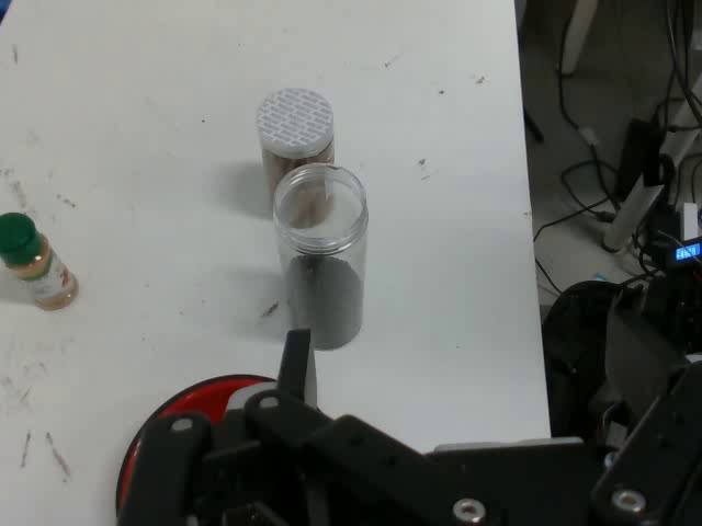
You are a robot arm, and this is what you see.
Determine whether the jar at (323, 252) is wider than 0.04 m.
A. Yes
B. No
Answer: A
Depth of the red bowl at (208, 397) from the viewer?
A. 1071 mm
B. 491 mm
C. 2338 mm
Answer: B
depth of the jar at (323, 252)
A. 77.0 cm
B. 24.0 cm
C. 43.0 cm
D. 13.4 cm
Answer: C
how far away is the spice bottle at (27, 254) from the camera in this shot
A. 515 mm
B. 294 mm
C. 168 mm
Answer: A
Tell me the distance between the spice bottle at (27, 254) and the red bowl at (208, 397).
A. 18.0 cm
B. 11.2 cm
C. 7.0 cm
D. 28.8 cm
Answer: A
